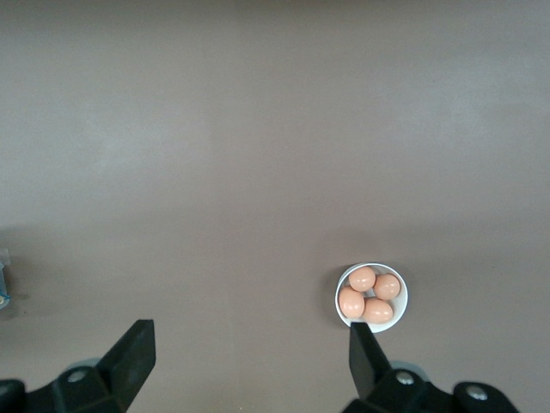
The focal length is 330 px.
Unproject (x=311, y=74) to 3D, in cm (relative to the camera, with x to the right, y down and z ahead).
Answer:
(5.6, -21.7, 54.0)

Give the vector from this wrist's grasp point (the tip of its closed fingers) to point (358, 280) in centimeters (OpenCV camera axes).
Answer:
(14.0, 5.6, 36.3)

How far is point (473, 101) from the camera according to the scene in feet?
1.78

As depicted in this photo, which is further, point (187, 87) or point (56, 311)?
point (56, 311)

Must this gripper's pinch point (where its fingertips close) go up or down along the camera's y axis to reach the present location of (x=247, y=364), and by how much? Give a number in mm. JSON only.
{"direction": "down", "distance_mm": 223}

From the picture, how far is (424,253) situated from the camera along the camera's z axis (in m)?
0.57

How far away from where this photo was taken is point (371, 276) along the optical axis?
20.94 inches

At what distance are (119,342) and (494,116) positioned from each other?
2.059ft

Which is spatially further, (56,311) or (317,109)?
(56,311)

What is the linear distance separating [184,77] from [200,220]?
0.778 ft

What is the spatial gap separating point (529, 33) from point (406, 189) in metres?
0.32

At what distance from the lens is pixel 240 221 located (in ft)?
1.86

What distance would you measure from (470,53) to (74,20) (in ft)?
2.11

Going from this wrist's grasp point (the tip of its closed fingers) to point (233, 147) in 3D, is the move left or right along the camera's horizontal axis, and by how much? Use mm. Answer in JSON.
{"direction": "left", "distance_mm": 62}

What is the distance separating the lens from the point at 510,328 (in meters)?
0.58

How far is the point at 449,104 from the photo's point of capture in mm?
544

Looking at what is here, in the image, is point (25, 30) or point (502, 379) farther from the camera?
point (502, 379)

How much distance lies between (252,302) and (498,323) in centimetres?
43.8

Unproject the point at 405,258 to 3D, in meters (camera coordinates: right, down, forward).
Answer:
(0.221, 0.088, 0.573)

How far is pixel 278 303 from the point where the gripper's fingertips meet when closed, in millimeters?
434

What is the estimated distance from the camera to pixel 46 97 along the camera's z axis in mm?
547

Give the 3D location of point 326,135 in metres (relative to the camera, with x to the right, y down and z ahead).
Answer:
(0.083, -0.120, 0.551)

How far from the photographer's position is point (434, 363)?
59.3 cm

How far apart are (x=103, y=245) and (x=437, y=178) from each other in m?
0.58

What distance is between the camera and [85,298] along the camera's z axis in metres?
0.59
